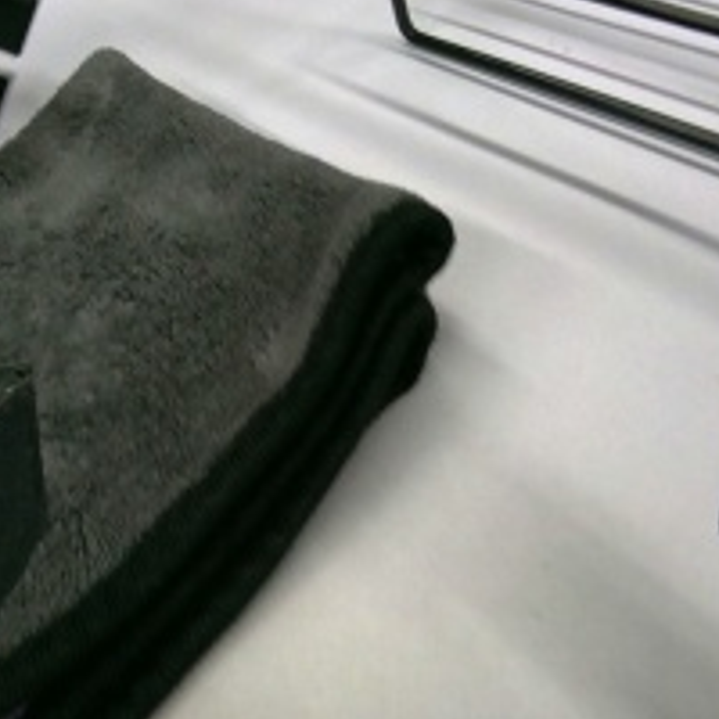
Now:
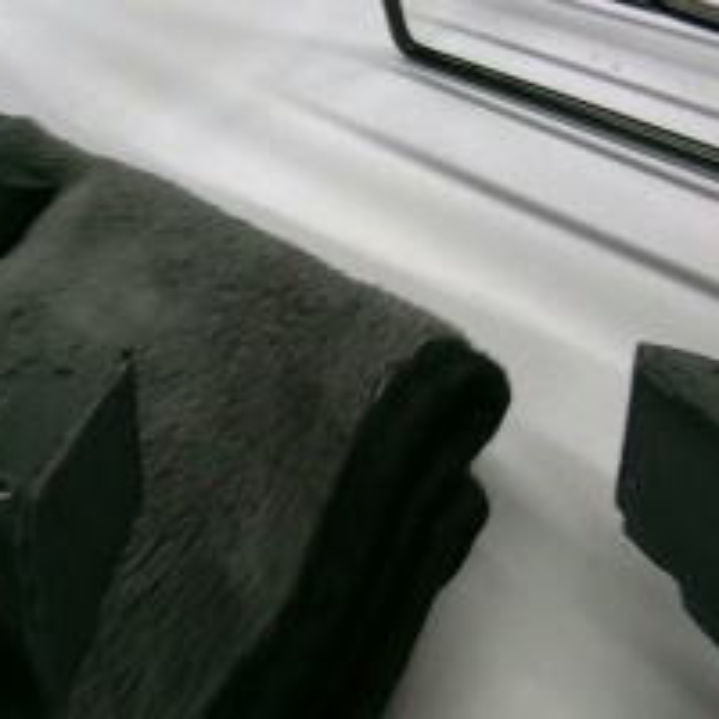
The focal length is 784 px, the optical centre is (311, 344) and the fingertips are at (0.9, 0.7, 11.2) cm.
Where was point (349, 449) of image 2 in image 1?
[342, 272]
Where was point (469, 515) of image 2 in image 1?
[421, 321]
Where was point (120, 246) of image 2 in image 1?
[185, 160]
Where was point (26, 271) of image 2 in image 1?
[110, 178]
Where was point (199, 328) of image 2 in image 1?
[243, 214]
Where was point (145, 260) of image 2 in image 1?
[205, 171]
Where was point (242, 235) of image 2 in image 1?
[277, 151]
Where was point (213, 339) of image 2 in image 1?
[253, 219]
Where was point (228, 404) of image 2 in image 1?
[262, 260]
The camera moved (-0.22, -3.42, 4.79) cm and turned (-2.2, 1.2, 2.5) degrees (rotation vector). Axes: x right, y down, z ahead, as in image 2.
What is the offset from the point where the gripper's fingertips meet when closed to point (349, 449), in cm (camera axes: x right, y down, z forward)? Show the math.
In image 1: (342, 272)
Lens distortion: small
Corrected for the turn = (342, 272) rotated by (2.2, -1.2, -2.5) degrees = (322, 241)
Shift in y = 241 - 449 = -208 px
Pixels from centre = 241 - 344 = -103 px
Depth = (focal length × move down - pixels from centre × move ahead) / shift = (784 × (-3.42) - (-103) × 4.79) / (-208) = (-2681.28 - (-493.37)) / (-208) = -2187.91 / (-208) = 10.5 cm
Right of the camera = (x - centre x) × depth / focal length = (349 - 311) × 10.5 / 784 = 0.5 cm
Down from the camera = (y - centre y) × depth / focal length = (449 - 344) × 10.5 / 784 = 1.4 cm
Offset = (right, down, depth) - fingertips = (0.5, 1.4, 10.5) - (0.9, 0.7, 11.2) = (-0.4, 0.7, -0.7) cm
Between the fingers? yes
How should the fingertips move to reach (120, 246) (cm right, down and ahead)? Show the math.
In image 1: (185, 160)
Lens distortion: small
Corrected for the turn = (185, 160) rotated by (2.2, -1.2, -2.5) degrees = (158, 133)
Shift in y = 133 - 246 = -113 px
Pixels from centre = 133 - 344 = -211 px
Depth = (focal length × move down - pixels from centre × move ahead) / shift = (784 × (-3.42) - (-211) × 4.79) / (-113) = (-2681.28 - (-1010.69)) / (-113) = -1670.59 / (-113) = 14.8 cm
Right of the camera = (x - centre x) × depth / focal length = (120 - 311) × 14.8 / 784 = -3.6 cm
Down from the camera = (y - centre y) × depth / focal length = (246 - 344) × 14.8 / 784 = -1.9 cm
Offset = (right, down, depth) - fingertips = (-3.6, -1.9, 14.8) - (0.9, 0.7, 11.2) = (-4.5, -2.6, 3.6) cm
Between the fingers? no
